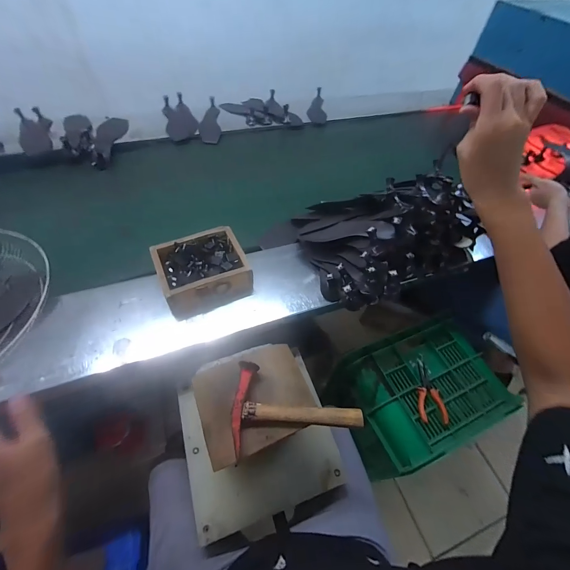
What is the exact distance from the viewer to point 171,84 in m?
1.79

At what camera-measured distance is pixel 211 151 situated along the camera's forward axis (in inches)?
40.62

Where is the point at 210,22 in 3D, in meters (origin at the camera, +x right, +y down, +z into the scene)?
(-0.422, -1.477, 1.667)

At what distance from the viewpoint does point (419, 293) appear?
1037mm

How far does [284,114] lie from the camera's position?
43.54 inches

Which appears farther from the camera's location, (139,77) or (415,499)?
(139,77)

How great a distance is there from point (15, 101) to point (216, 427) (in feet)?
6.71

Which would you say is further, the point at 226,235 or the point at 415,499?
the point at 415,499

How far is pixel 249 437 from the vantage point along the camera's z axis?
453mm

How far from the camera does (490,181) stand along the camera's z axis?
14.08 inches

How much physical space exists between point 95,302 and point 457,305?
97.4cm

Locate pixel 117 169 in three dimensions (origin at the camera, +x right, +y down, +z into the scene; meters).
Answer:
(-0.518, -0.357, 0.917)

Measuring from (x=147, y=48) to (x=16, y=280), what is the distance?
1661 millimetres

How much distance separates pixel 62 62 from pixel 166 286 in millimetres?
1733

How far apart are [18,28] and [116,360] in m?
1.84

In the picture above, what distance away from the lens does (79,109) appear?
5.450 feet

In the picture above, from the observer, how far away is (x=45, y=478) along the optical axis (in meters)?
0.31

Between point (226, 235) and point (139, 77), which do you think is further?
point (139, 77)

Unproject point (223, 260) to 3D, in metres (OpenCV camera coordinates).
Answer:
(-0.131, -0.053, 0.635)

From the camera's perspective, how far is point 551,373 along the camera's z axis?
32.6 centimetres

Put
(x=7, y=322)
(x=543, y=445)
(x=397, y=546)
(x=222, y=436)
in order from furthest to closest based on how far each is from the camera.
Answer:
1. (x=397, y=546)
2. (x=7, y=322)
3. (x=222, y=436)
4. (x=543, y=445)

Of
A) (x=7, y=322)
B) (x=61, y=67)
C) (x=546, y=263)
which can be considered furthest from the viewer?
(x=61, y=67)

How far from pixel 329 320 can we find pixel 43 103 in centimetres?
191.1
